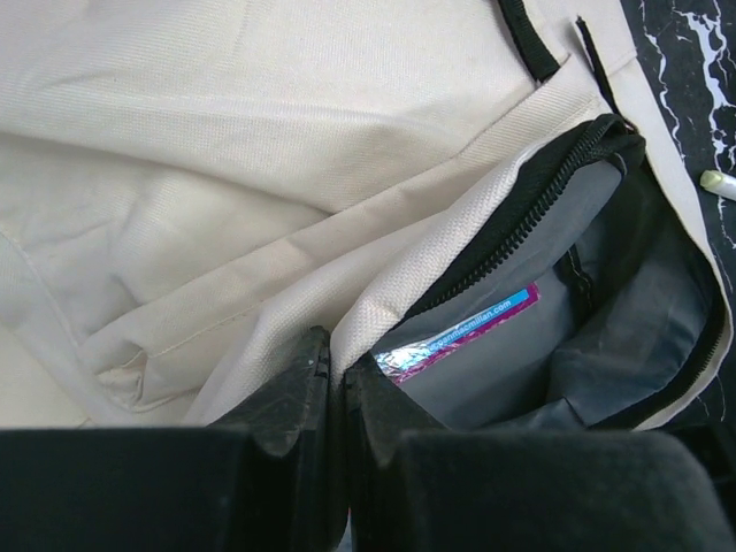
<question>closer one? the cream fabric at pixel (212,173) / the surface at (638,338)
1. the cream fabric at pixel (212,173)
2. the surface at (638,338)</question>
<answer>1</answer>
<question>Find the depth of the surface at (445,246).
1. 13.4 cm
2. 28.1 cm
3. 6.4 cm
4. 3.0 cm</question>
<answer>1</answer>
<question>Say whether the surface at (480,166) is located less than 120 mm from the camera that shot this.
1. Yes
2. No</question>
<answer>2</answer>
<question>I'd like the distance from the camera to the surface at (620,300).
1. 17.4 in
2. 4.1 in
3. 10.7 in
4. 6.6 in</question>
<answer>3</answer>
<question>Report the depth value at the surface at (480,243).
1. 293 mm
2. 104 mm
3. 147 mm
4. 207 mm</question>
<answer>3</answer>
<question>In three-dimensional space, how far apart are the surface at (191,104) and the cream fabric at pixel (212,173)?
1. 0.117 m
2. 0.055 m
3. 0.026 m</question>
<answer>3</answer>
